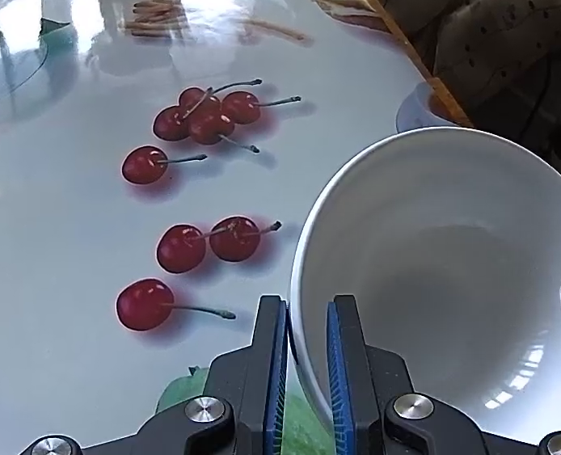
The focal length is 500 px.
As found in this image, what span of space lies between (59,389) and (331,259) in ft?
0.333

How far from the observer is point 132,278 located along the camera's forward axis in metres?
0.174

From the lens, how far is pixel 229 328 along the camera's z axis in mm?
173

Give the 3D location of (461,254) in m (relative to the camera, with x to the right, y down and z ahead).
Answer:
(0.060, 0.010, 0.158)

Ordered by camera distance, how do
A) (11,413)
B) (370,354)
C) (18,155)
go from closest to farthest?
(370,354)
(11,413)
(18,155)

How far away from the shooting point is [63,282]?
16.8 cm

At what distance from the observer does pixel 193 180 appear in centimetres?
19.6

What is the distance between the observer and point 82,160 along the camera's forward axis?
0.190m

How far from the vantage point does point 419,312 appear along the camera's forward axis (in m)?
0.157

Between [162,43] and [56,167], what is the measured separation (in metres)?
0.084

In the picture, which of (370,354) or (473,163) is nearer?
(370,354)

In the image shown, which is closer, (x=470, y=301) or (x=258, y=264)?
(x=470, y=301)

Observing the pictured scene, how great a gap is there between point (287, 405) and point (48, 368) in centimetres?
8.3

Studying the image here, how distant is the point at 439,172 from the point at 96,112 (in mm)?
143

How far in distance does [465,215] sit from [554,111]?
1.700 feet

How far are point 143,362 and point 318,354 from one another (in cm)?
7.1

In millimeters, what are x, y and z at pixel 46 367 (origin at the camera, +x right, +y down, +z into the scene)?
(-81, 49, 153)

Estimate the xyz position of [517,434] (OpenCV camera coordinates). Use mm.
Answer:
(75, 69, 138)

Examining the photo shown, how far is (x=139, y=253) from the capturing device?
0.178m

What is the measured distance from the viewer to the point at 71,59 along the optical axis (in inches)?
8.33

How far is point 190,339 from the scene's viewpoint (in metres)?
0.168

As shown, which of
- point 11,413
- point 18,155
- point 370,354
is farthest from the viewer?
point 18,155

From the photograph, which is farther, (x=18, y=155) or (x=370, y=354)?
(x=18, y=155)
